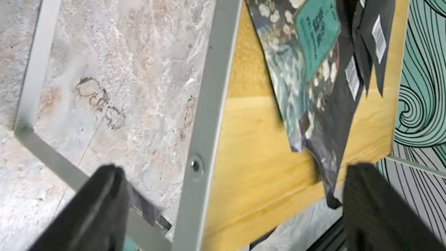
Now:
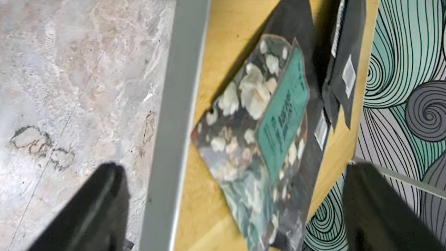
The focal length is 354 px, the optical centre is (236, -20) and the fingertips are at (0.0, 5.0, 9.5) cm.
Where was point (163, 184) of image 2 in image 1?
[221, 30]
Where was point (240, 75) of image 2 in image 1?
out of view
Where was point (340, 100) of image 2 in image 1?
[371, 58]
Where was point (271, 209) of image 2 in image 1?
[307, 103]
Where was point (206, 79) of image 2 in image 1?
out of view
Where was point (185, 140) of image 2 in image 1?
out of view
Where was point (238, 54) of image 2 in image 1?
out of view
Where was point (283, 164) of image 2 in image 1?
[318, 71]
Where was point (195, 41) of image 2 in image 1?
out of view
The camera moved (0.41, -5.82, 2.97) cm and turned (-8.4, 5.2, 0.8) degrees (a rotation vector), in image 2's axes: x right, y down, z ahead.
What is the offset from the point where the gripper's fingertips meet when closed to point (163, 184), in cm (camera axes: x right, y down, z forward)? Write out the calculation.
Same point in image 1: (221, 30)
Lens distortion: small
Corrected for the turn = (221, 30) rotated by (8.4, -5.2, -0.8) degrees = (189, -22)
Disparity in y = -22 − 184 = -206 px
Pixels from centre = -22 − (-20) = -2 px
Depth = (focal length × move down − pixels from centre × move ahead) / disparity = (354 × (-5.82) − (-2) × 2.97) / (-206) = (-2060.28 − (-5.94)) / (-206) = -2054.34 / (-206) = 10.0 cm
Right of the camera ≈ -2.0 cm
Down from the camera ≈ 5.4 cm
Offset = (right, down, depth) − fingertips = (-2.0, 5.4, 10.0) − (0.0, 5.0, 9.5) = (-2.0, 0.4, 0.5) cm
Is that point where the fingertips would close? maybe
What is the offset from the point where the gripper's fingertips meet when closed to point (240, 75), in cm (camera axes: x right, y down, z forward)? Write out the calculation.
Same point in image 1: out of view, so can't triangulate
Estimated depth ≈ 12.2 cm
Right of the camera ≈ 0.2 cm
Down from the camera ≈ 3.1 cm
Offset = (right, down, depth) − fingertips = (0.2, 3.1, 12.2) − (0.0, 5.0, 9.5) = (0.2, -1.9, 2.7) cm
Is that point where the fingertips would close? no
